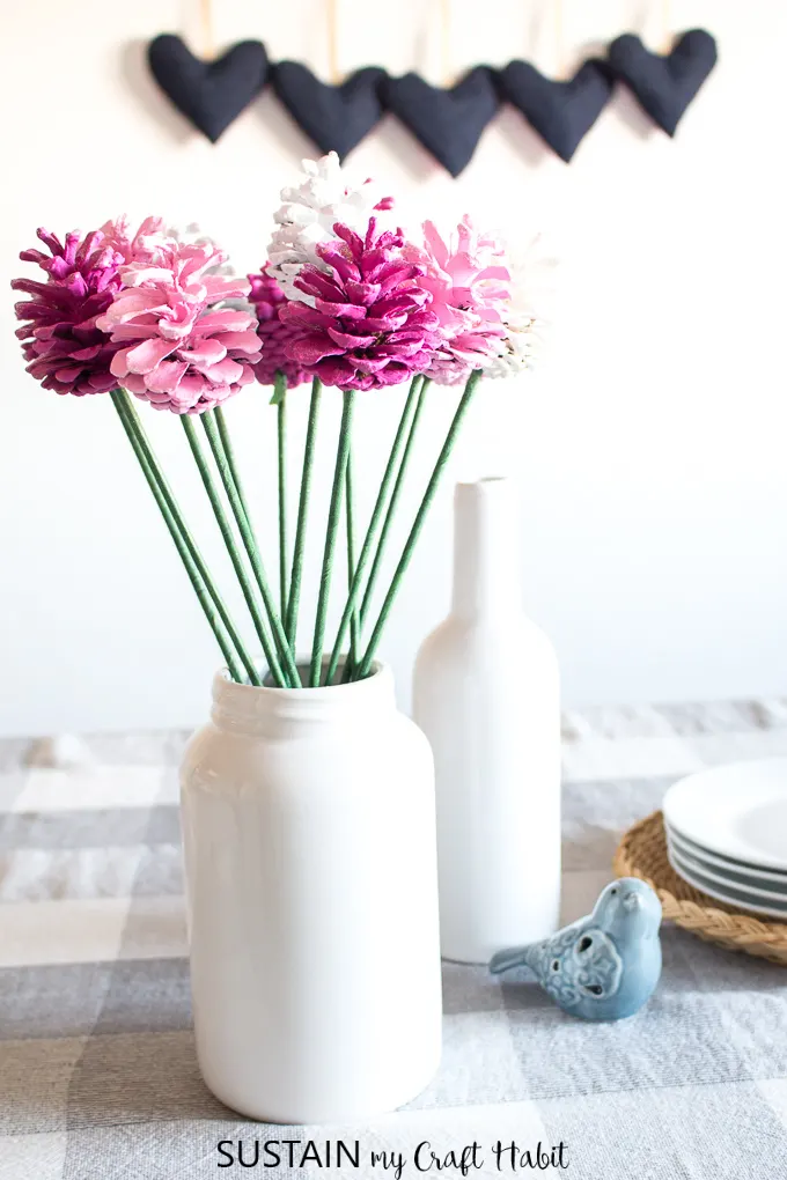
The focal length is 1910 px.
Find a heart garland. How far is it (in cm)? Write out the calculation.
Position in the image: (435, 104)
Edges: (167, 95), (694, 95)
Size in the image = 694 - 167 = 527 px
Physical size: about 42.6 cm
Distance from the camera = focal length * physical size / size in the image = 1910 * 42.6 / 527 = 154.4 cm
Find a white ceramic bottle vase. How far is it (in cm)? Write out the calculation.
Position in the image: (492, 742)
Edges: (485, 479), (499, 946)
Size in the image = sqrt((499 - 485)^2 + (946 - 479)^2) = 467 px
Physical size: about 22.9 cm
Distance from the camera = focal length * physical size / size in the image = 1910 * 22.9 / 467 = 93.7 cm
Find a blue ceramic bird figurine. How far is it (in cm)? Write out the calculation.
Position in the image: (600, 954)
Edges: (544, 989), (660, 919)
Size in the image = sqrt((660 - 544)^2 + (989 - 919)^2) = 135 px
Physical size: about 6.2 cm
Distance from the camera = focal length * physical size / size in the image = 1910 * 6.2 / 135 = 87.7 cm
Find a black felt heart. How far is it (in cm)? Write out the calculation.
Position in the image: (207, 80)
Edges: (149, 67), (258, 91)
Size in the image = sqrt((258 - 149)^2 + (91 - 67)^2) = 112 px
Physical size: about 8.8 cm
Distance from the camera = focal length * physical size / size in the image = 1910 * 8.8 / 112 = 150.1 cm
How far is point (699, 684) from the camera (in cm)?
178.2
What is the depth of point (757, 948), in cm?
92.1
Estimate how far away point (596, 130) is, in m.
1.60
